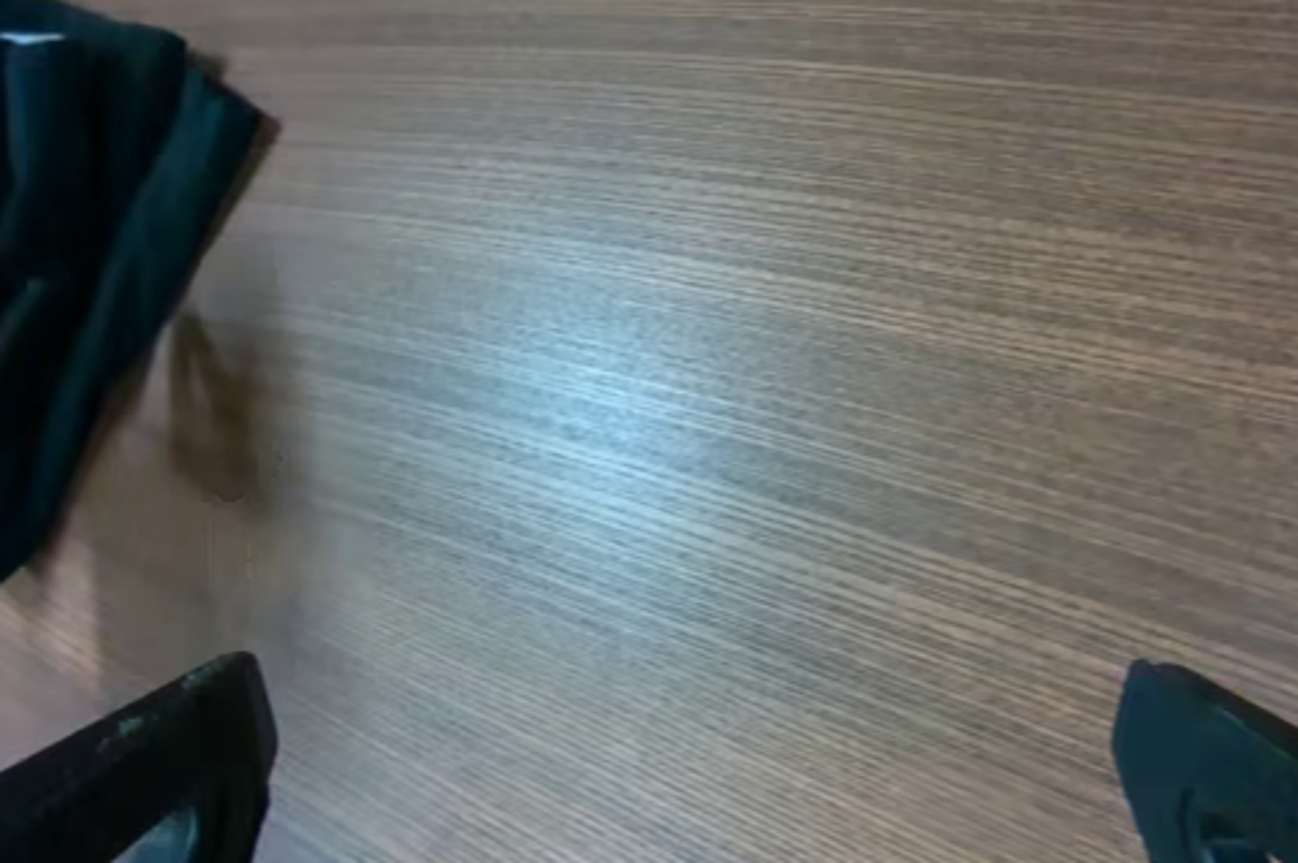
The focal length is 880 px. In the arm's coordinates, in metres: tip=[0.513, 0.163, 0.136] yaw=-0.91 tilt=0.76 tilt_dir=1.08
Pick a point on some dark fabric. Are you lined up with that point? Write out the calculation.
Dark fabric: at (50, 153)
Spot straight below the gripper: (922, 649)
Gap right in the image: about -0.361 m
Gap up in the image: about 0.200 m
Image right, in the arm's axes = (cos(yaw), sin(yaw)) = (cos(-0.91), sin(-0.91)) = (0.614, -0.790)
Image up, in the arm's axes = (-sin(yaw), cos(yaw)) = (0.790, 0.614)
Move = gap right * image right + gap up * image up = -0.361 * (0.614, -0.790) + 0.200 * (0.790, 0.614) = (-0.064, 0.408) m
Goal = tip + move = (0.513, 0.163) + (-0.064, 0.408) = (0.449, 0.571) m
Length of the move = sqrt((-0.064)^2 + 0.408^2) = 0.413 m
Lined up (within 0.02 m)? 0.413 >= 0.02, so no
